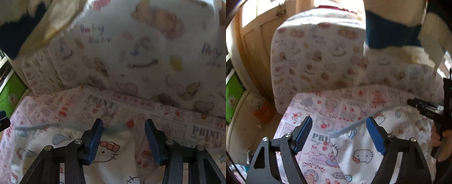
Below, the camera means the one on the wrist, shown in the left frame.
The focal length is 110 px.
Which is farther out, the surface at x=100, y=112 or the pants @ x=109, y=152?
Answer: The surface at x=100, y=112
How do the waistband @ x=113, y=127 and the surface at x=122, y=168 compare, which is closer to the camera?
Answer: The surface at x=122, y=168
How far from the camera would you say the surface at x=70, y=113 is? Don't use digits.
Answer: Eighteen centimetres
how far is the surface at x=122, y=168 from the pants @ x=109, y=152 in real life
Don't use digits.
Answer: Three centimetres
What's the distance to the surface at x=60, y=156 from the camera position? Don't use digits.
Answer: Six centimetres
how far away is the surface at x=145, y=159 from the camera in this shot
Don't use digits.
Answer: Eleven centimetres
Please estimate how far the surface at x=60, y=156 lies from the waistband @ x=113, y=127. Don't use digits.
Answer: Nine centimetres
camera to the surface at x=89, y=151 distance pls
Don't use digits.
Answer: Seven centimetres
